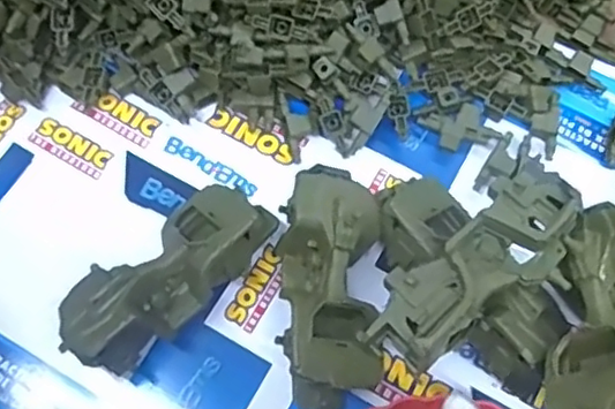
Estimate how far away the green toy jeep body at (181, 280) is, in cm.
56.1
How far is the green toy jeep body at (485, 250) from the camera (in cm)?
49.3
